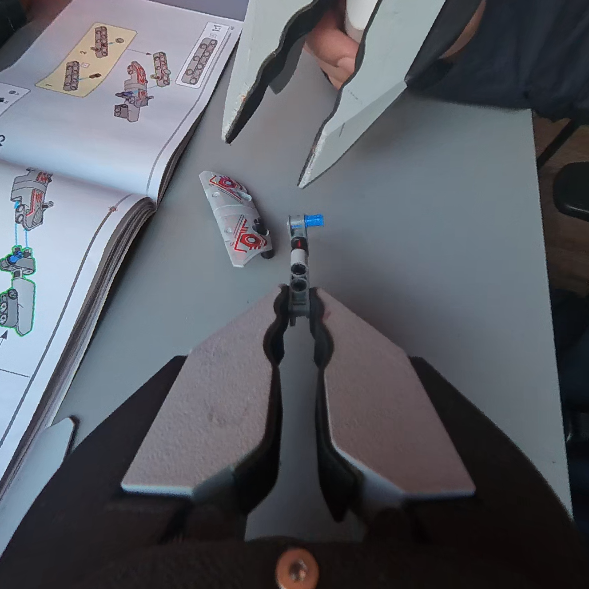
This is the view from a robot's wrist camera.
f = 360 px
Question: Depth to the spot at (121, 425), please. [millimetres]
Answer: 75 mm.

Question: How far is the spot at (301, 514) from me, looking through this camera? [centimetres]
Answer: 14.2 cm.

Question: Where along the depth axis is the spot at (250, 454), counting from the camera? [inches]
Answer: 2.7 in.

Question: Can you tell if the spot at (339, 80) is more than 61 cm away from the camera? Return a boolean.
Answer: False

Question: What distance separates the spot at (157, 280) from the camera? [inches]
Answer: 7.4 in.

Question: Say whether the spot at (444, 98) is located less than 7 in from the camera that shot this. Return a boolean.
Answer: False

